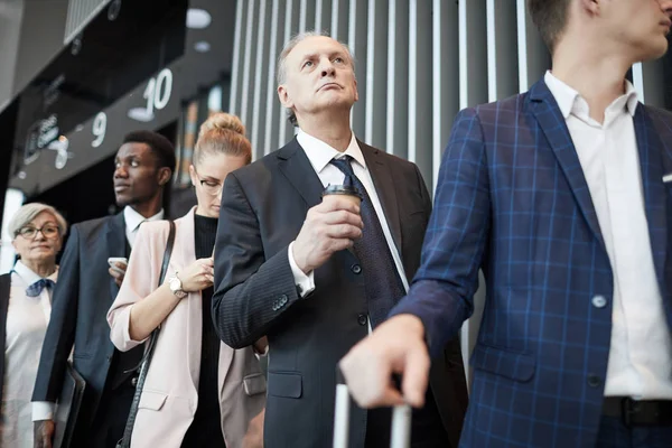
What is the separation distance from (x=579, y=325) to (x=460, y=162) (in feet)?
1.07

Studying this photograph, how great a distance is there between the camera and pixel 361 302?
4.92 ft

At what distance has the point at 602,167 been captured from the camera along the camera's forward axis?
43.3 inches

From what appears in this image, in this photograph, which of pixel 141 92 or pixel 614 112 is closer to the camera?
pixel 614 112

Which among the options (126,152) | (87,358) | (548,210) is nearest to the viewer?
(548,210)

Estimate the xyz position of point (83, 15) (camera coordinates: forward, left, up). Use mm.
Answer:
(6238, 2406, 1990)

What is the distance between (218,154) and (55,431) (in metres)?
1.22

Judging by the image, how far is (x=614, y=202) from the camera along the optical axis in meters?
1.07

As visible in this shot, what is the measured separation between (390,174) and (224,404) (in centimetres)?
83

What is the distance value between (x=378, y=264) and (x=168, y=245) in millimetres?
885

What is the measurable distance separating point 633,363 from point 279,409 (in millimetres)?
778

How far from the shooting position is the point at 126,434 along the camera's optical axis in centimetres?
192

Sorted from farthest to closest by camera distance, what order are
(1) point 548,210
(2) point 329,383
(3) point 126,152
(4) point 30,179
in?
(4) point 30,179, (3) point 126,152, (2) point 329,383, (1) point 548,210

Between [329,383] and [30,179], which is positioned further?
[30,179]

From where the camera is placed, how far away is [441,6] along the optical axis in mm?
2613

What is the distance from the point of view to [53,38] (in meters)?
6.51

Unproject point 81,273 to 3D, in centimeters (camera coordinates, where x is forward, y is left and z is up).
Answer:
(255, 99, -19)

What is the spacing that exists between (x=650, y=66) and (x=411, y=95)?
1.01 m

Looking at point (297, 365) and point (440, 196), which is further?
point (297, 365)

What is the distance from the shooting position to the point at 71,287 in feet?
8.34

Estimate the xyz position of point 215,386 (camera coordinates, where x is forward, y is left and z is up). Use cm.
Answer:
(200, 37, -50)

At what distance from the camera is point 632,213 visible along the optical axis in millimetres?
1061

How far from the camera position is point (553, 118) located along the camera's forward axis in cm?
112
